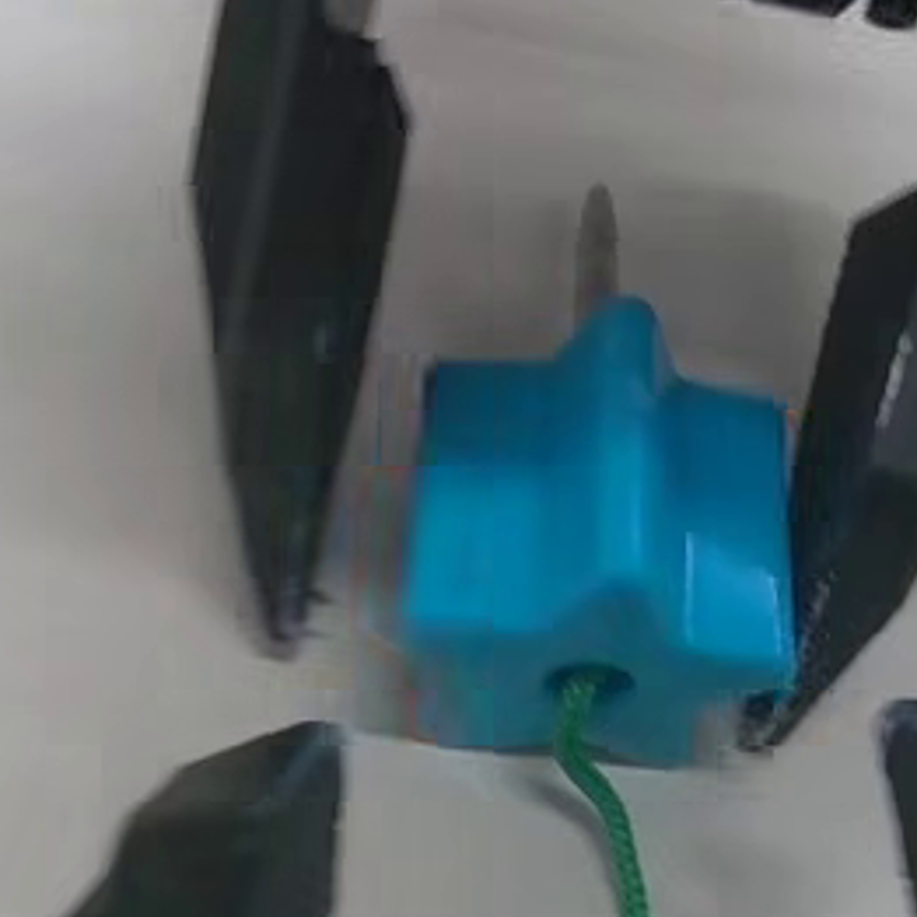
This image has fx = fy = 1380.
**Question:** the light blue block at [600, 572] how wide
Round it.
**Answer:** Close to 3 cm.

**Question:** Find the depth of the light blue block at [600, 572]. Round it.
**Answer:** Depth: 11 cm.

